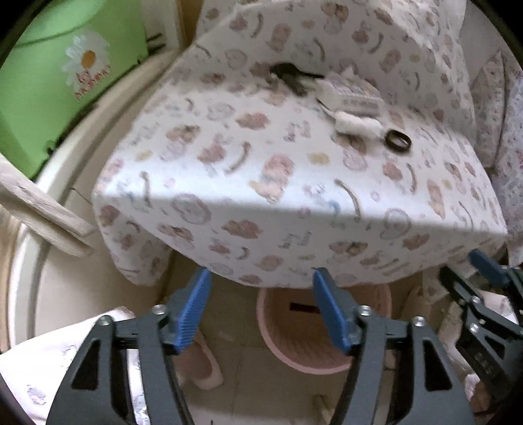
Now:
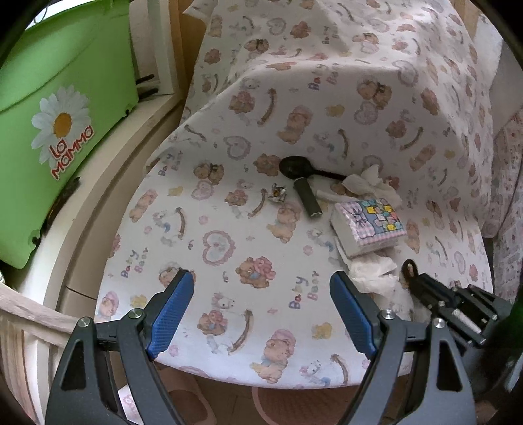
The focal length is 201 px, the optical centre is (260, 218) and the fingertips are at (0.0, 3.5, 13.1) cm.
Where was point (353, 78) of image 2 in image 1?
[316, 2]
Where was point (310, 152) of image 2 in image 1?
[294, 58]
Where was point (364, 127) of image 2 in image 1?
[333, 36]
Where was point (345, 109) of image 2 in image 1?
[315, 23]
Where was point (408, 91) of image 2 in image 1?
[362, 8]
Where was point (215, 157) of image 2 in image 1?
[218, 69]
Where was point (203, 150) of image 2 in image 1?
[208, 65]
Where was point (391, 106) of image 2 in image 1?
[351, 19]
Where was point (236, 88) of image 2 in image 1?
[233, 16]
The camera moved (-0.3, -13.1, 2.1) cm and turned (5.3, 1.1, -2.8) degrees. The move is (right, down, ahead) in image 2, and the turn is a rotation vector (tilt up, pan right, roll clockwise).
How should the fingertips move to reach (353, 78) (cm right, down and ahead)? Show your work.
Match in image 1: (316, 2)
Lens distortion: too large to triangulate
Depth by eye ≈ 13.8 cm
Right of the camera ≈ 8.6 cm
Down from the camera ≈ -12.9 cm
From the fingertips = (right, down, depth) - fingertips = (8.6, -12.9, 13.8) - (0.0, 3.5, 13.1) = (8.6, -16.4, 0.7) cm
Is that point where the fingertips would close? no
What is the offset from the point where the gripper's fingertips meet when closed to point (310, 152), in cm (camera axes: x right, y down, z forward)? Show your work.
Match in image 1: (294, 58)
Lens distortion: too large to triangulate
Depth by eye ≈ 22.0 cm
Right of the camera ≈ 5.8 cm
Down from the camera ≈ -7.7 cm
From the fingertips = (right, down, depth) - fingertips = (5.8, -7.7, 22.0) - (0.0, 3.5, 13.1) = (5.8, -11.2, 8.9) cm
Is that point where the fingertips would close? no
